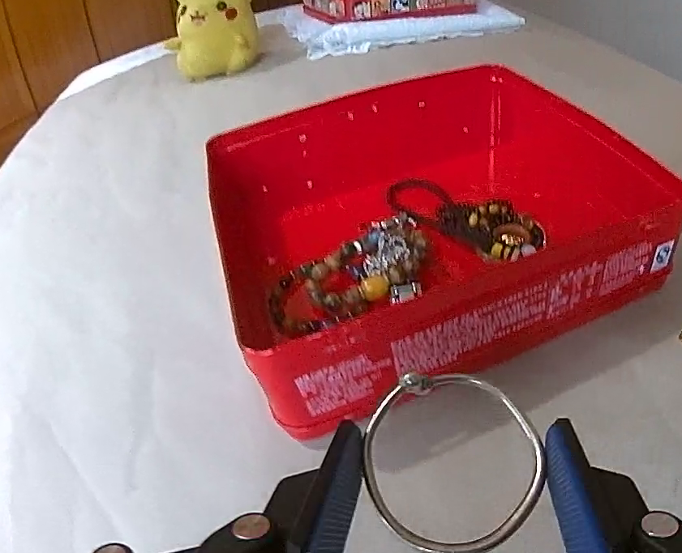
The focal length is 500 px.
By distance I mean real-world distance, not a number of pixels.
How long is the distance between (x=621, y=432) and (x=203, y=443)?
0.678 feet

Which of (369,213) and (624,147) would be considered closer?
(624,147)

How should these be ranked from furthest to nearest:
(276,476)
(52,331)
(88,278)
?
(88,278)
(52,331)
(276,476)

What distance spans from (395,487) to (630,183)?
0.763ft

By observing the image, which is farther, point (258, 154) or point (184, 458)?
point (258, 154)

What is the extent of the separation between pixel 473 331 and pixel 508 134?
0.817 feet

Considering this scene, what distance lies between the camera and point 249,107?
56.6cm

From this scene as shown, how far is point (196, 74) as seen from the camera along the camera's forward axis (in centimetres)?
68.3

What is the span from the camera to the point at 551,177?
357 mm

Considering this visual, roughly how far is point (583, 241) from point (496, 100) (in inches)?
9.12

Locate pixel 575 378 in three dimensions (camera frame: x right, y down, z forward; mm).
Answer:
(116, 51, 226)

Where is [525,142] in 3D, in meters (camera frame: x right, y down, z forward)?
(0.149, -0.114, 0.381)

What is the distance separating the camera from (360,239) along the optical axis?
318 millimetres

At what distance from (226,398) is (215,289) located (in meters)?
0.090

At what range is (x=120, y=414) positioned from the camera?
26.4 centimetres

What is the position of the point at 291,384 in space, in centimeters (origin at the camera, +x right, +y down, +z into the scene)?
(-2.2, 4.5, 20.5)

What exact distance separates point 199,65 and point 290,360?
614 millimetres

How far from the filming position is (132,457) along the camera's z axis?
241 millimetres

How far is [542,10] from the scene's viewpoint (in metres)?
1.553

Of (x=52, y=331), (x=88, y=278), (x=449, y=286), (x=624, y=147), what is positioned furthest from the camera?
(x=88, y=278)

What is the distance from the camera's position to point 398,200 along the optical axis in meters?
0.368

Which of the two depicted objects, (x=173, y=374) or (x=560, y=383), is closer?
(x=560, y=383)

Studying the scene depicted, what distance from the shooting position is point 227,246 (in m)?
0.265
